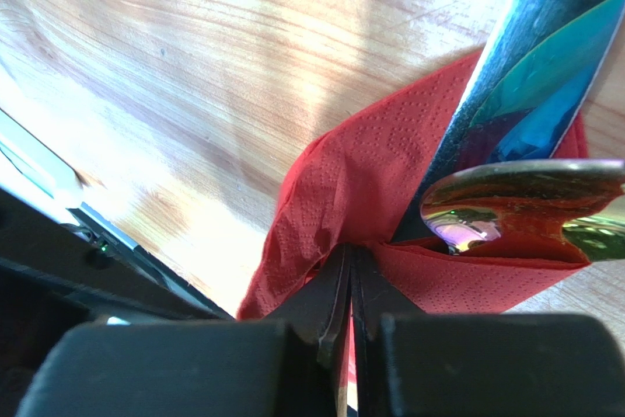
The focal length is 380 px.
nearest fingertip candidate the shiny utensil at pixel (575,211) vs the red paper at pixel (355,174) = red paper
